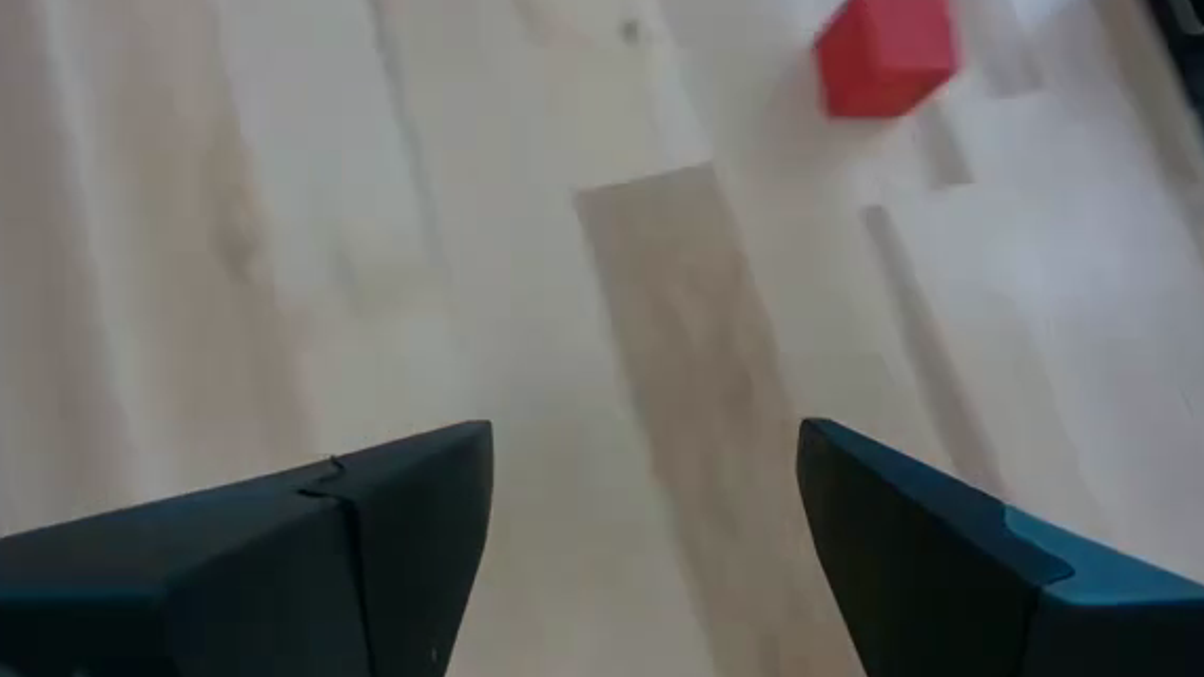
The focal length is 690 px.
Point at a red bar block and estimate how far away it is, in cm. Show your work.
Location: (884, 49)
Edges: (817, 58), (953, 38)
Apparent size = √((953 − 817)² + (58 − 38)²) = 137 px
True size ≈ 4.0 cm
Distance from the camera = focal length × true size ÷ apparent size = 690 × 4.0 ÷ 137 = 20.1 cm
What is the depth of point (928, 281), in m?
0.219
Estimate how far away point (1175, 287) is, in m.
0.233
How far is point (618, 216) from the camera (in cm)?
20.6
